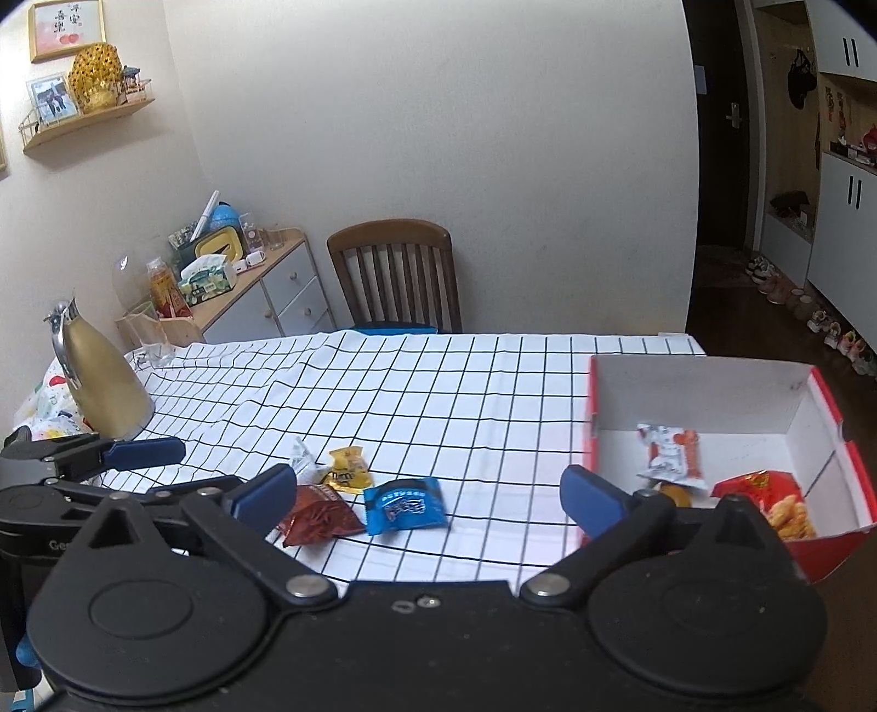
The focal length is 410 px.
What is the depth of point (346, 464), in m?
0.428
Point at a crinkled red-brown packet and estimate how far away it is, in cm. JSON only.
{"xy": [318, 515], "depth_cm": 37.0}
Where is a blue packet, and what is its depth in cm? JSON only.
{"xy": [404, 505], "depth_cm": 37.7}
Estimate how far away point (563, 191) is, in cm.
105.1
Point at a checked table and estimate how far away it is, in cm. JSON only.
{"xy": [466, 383], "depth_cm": 55.6}
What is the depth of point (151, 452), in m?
0.224
